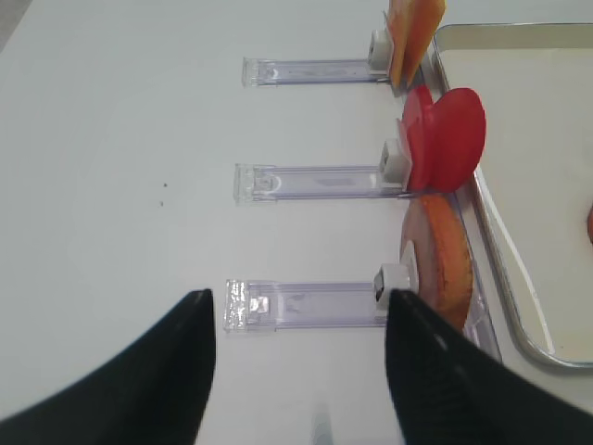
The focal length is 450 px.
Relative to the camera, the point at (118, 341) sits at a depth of 30 cm.
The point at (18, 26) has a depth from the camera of 49 cm.
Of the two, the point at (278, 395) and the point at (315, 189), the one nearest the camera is the point at (278, 395).
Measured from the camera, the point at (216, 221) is 34 cm away.
